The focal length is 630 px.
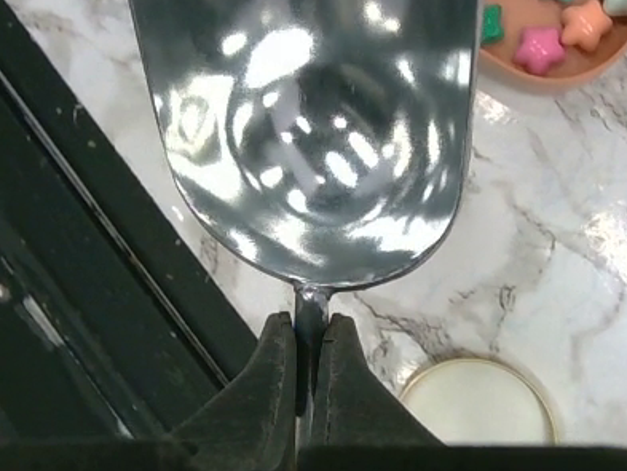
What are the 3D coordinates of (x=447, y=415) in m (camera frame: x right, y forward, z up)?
(0.071, 0.329, -0.096)

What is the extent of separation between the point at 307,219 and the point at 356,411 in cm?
4.6

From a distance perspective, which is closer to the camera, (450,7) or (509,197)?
(450,7)

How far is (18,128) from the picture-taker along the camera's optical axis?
39.1 cm

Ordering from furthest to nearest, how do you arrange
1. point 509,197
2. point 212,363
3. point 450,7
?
point 212,363
point 509,197
point 450,7

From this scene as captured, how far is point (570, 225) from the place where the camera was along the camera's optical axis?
31.1cm

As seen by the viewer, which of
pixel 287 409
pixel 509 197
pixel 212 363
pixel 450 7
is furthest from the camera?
pixel 212 363

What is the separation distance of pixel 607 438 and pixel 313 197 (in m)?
0.266

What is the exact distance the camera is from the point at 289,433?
0.261 ft

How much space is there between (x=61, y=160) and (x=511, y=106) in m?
0.263

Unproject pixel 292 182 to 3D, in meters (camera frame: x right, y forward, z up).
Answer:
(-0.004, 0.121, 0.010)

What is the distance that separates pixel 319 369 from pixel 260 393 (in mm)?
15

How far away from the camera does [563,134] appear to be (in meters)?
0.310

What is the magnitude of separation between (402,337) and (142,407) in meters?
0.162

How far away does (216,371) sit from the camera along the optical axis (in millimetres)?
369

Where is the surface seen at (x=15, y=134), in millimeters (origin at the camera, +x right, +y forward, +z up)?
(-182, 391, 61)

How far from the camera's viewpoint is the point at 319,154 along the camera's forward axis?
0.120 metres

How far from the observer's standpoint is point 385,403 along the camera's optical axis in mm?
89

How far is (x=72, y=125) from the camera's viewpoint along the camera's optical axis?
382 millimetres

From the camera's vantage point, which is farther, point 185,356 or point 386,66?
point 185,356

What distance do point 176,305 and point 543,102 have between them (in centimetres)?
23.2

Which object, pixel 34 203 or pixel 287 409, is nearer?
pixel 287 409

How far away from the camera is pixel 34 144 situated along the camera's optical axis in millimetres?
389
